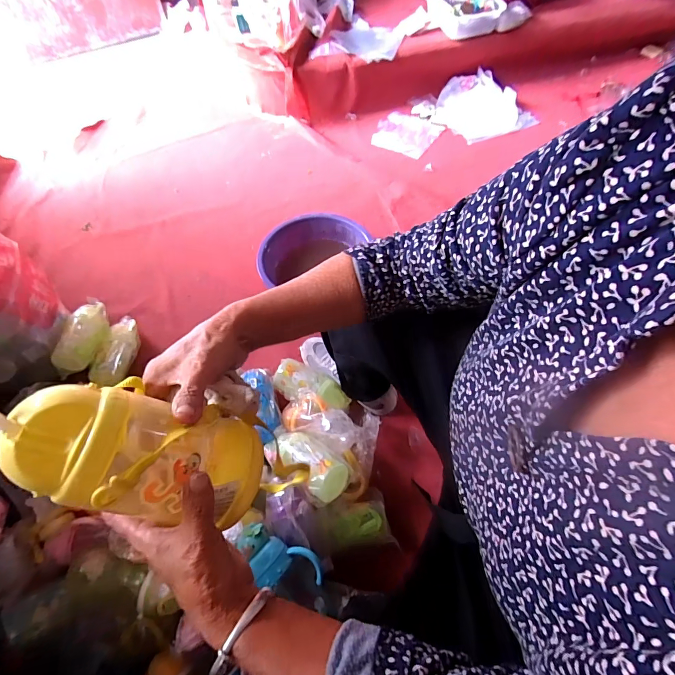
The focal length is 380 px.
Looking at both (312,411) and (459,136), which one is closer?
(312,411)

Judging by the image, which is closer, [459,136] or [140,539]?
[140,539]

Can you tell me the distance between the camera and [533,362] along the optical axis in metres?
0.248

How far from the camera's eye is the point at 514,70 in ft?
4.803

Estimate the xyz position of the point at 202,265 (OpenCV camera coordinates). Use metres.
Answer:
(-0.386, -0.205, 1.091)

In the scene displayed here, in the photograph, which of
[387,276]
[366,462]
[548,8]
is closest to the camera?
[387,276]

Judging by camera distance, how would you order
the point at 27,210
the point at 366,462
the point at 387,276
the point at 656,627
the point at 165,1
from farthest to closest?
the point at 165,1 → the point at 27,210 → the point at 366,462 → the point at 387,276 → the point at 656,627

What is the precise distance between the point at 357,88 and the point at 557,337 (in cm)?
145.6

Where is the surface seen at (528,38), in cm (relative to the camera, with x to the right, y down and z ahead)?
(71.5, -111.8, 142.6)

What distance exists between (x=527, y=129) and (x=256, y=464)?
59.64 inches

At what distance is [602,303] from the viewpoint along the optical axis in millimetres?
197

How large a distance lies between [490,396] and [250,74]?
1.569 metres

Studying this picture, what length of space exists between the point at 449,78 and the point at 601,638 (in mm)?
1720

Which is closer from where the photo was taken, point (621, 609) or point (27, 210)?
point (621, 609)

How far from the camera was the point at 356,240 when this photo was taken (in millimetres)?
980

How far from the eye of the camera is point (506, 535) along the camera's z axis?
25.7cm

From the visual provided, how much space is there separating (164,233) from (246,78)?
2.433ft

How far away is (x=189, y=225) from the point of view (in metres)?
1.151

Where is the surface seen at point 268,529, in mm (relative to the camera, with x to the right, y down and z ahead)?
(-112, 309, 614)

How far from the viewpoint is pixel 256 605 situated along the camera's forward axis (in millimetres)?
274

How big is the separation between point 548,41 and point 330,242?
125.6 cm

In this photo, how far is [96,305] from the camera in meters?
0.926

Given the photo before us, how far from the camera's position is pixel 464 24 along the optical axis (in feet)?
4.320
